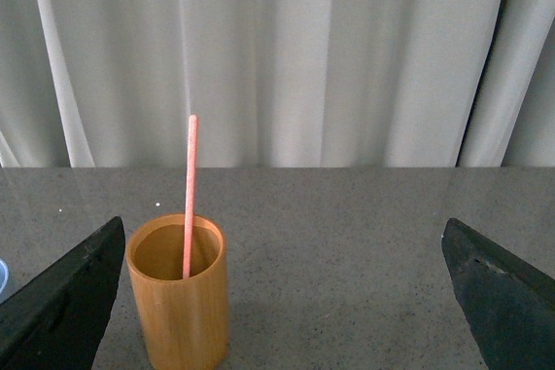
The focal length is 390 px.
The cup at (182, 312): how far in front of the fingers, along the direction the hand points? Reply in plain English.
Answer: The cup at (182, 312): 11.7 cm.
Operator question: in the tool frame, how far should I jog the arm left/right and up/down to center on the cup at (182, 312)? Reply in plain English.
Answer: Shift 5.7 cm to the left and 19.5 cm down.
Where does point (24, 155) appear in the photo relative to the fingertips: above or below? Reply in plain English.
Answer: In the photo, point (24, 155) is above the fingertips.
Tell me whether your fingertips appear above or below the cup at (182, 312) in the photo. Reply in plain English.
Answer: The fingertips appear above the cup at (182, 312) in the photo.
